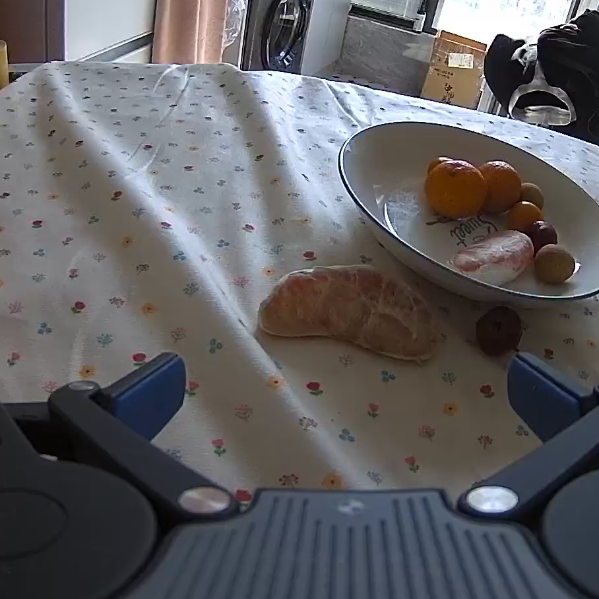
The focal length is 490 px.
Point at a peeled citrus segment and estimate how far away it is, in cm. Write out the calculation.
Location: (351, 312)
Opposite edges: (270, 291), (436, 323)
Apparent size = sqrt((436 - 270)^2 + (323 - 291)^2) = 169 px
True size ≈ 8.6 cm
Distance = focal length * true size / apparent size = 490 * 8.6 / 169 = 24.9 cm
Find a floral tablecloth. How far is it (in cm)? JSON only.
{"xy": [57, 223], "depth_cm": 26.3}
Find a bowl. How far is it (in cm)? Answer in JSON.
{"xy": [598, 276], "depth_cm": 28.9}
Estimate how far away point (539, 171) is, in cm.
38.6
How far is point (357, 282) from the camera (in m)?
0.252
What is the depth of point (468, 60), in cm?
235.4
